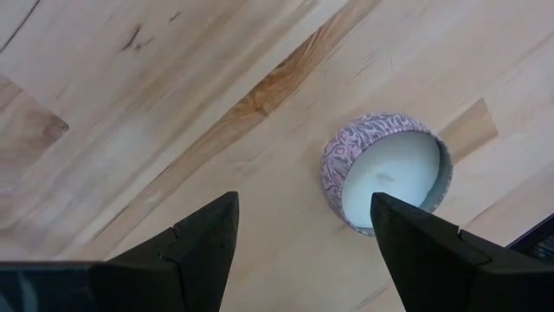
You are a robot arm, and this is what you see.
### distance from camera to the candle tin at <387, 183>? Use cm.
Roughly 14.1cm

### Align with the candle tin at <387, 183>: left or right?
Right

